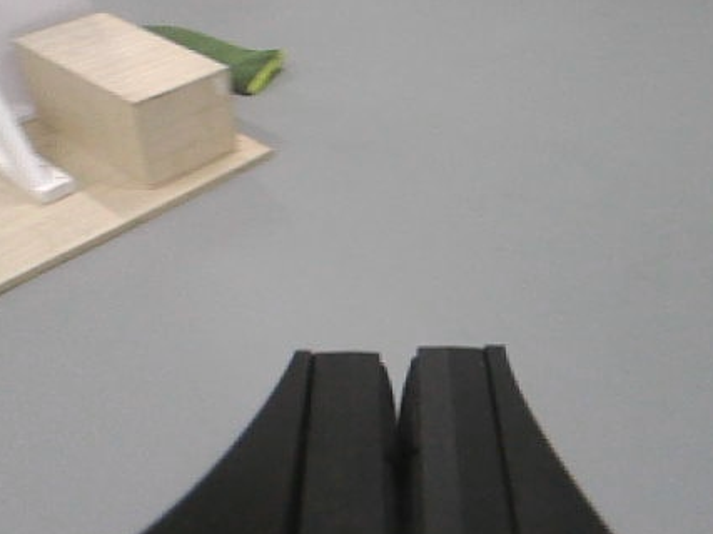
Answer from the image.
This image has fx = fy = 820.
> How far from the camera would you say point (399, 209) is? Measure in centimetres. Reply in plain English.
The depth of point (399, 209) is 173.6 cm.
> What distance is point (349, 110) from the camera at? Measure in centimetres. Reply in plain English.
The range from the camera to point (349, 110) is 210.4 cm.
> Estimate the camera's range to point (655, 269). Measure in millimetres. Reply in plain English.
Looking through the camera, point (655, 269) is about 1563 mm away.
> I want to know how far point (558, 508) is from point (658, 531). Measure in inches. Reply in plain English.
In the real scene, point (558, 508) and point (658, 531) are separated by 44.8 in, point to point.
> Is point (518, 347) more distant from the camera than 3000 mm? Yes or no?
No
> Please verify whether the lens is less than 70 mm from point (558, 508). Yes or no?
No
